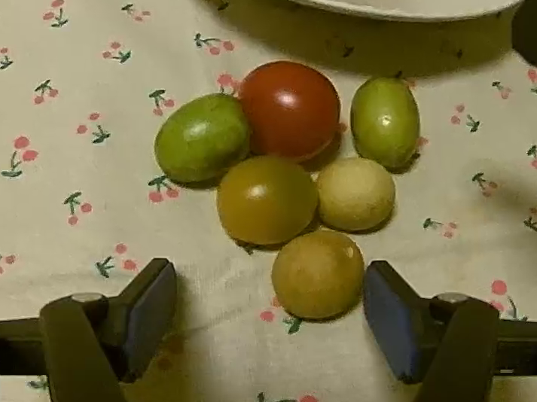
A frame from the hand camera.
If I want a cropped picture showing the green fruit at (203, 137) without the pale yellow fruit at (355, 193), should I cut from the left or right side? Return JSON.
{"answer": "right"}
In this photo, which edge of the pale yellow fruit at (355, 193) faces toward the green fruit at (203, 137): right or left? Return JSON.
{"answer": "left"}
